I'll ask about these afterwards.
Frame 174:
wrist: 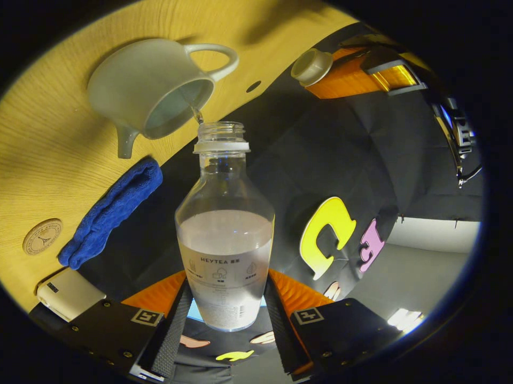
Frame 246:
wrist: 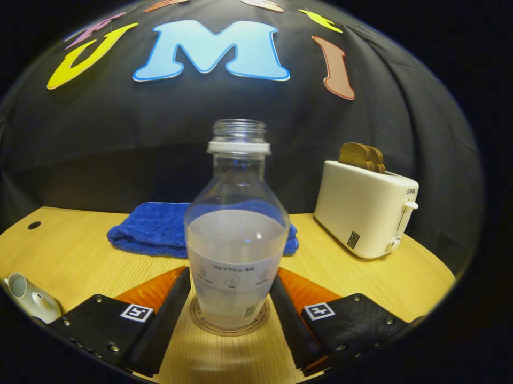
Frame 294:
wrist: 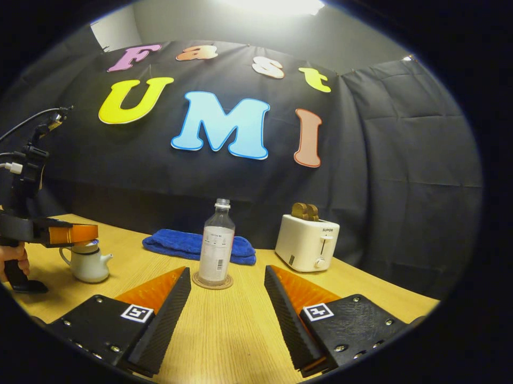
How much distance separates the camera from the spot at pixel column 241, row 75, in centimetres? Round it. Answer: 65
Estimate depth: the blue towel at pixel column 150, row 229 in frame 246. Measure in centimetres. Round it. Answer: 22
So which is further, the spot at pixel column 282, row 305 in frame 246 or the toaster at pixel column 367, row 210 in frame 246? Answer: toaster at pixel column 367, row 210 in frame 246
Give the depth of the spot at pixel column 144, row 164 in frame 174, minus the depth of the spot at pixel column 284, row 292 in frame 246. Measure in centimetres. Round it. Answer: 18
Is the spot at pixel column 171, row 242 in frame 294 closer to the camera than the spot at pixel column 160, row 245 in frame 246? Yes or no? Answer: No.
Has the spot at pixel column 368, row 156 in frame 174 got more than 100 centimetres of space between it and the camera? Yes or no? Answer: No.
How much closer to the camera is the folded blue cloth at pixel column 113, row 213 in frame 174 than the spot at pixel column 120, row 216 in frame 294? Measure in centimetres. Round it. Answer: 23
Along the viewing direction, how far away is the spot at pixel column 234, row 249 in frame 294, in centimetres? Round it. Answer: 47
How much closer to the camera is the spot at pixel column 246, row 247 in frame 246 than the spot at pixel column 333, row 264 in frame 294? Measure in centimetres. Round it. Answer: 42
